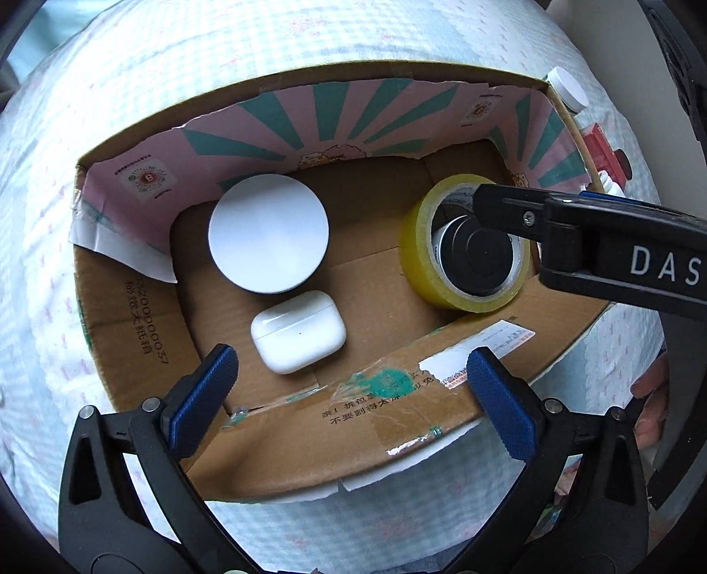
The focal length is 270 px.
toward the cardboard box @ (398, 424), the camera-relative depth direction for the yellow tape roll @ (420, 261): closer
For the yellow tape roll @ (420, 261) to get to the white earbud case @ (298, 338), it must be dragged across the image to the left.
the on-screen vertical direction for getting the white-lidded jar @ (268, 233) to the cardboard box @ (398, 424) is down
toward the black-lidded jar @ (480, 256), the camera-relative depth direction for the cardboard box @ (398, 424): farther
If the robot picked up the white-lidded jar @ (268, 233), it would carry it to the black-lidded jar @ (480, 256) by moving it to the right in the frame.
